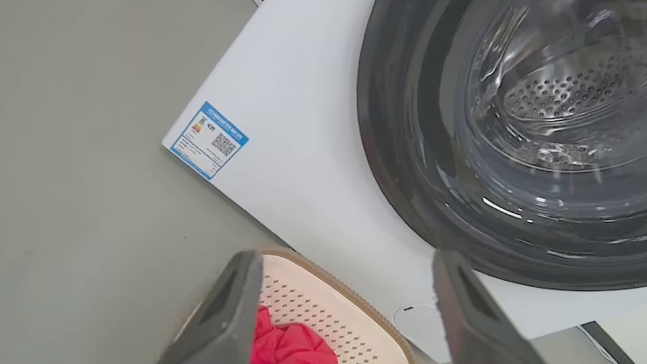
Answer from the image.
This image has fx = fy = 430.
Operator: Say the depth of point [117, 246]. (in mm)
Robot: 555 mm
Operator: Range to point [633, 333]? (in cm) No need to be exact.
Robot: 132 cm
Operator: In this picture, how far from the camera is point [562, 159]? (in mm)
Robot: 513 mm
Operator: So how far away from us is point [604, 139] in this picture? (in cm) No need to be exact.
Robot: 49 cm
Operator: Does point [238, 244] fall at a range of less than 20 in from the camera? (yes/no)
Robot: No
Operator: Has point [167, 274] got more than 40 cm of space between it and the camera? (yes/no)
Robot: Yes
